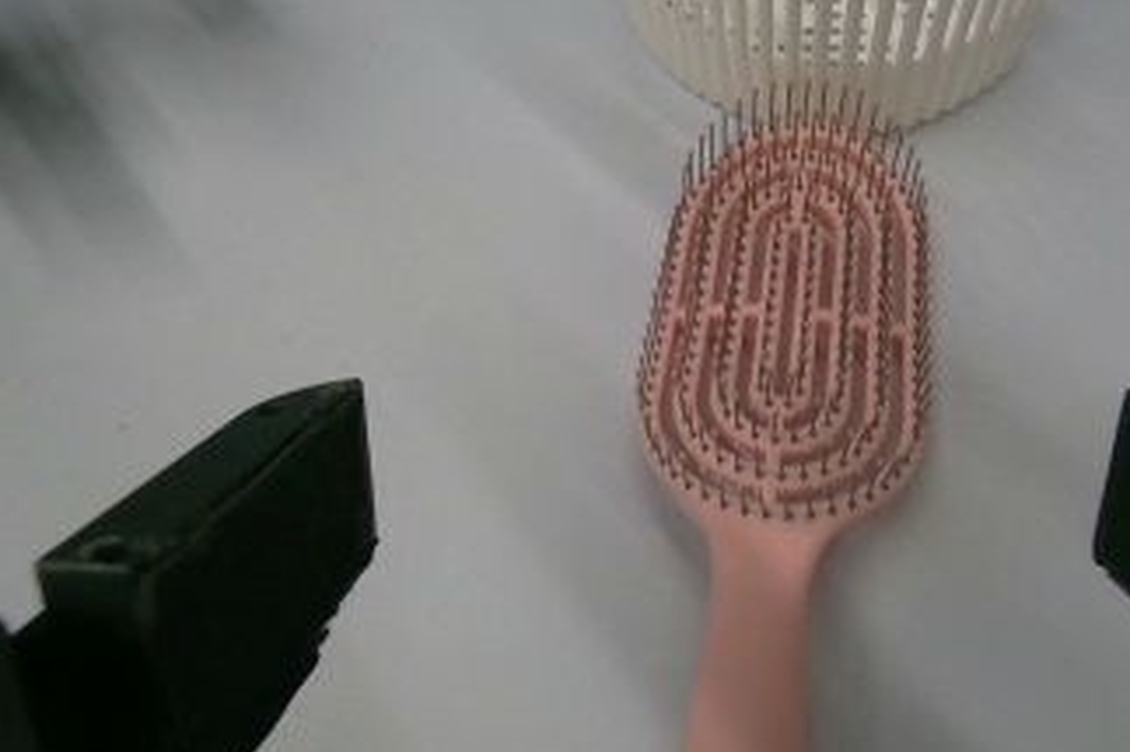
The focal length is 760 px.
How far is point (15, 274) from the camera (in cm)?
26.0
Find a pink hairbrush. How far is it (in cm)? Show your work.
Position in the image: (785, 376)
Endpoints: (645, 426), (921, 426)
Size in the image = 921 − 645 = 276 px
Real size ≈ 6.6 cm
Depth = focal length × real size / size in the image = 760 × 6.6 / 276 = 18.2 cm
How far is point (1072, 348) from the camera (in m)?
0.20
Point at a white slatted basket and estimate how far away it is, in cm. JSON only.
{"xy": [890, 12], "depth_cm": 19.5}
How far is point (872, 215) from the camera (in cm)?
21.0
